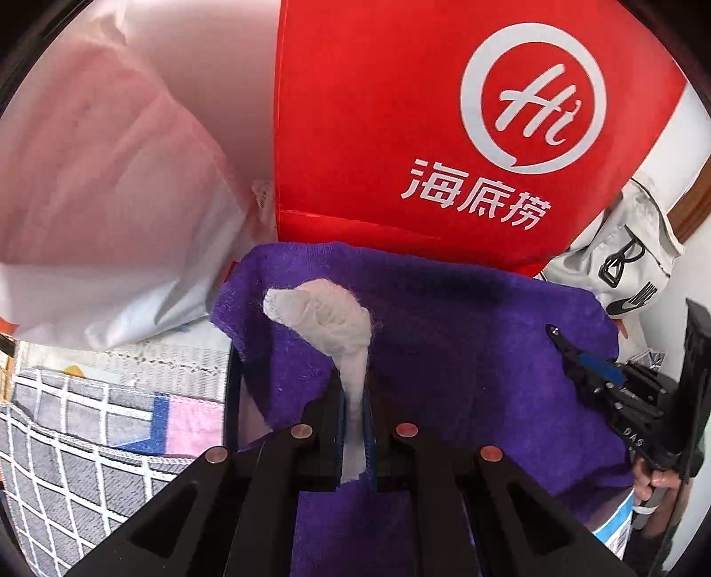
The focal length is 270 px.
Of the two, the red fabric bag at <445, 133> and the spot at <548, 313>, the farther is the spot at <548, 313>.
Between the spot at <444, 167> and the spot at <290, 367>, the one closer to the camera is the spot at <444, 167>.
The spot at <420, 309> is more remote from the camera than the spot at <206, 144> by 6.9 centimetres.
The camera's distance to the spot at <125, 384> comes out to 12.4 centimetres.
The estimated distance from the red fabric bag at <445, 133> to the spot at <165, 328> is 17.5 centimetres.
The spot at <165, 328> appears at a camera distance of 13.1 centimetres.
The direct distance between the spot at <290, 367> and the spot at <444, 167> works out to 13.1 centimetres.
